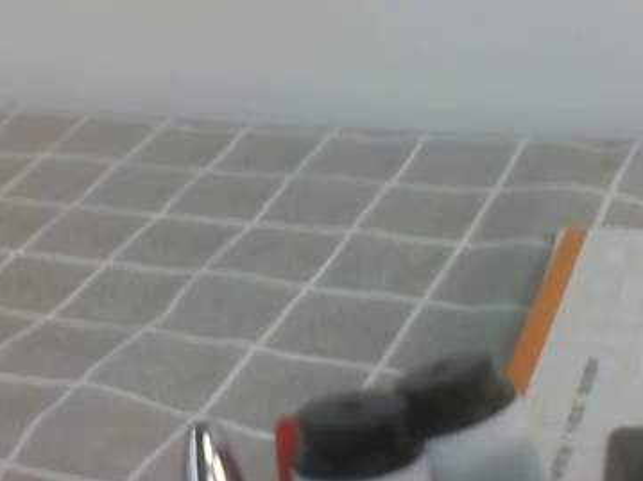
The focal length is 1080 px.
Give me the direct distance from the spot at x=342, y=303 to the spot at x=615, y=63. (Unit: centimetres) That's roughly 15.9 cm.
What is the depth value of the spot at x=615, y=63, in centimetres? Estimated at 44.6 cm.
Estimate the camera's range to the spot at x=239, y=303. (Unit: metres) Somewhere near 0.401 m.
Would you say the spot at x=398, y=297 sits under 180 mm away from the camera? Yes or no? no
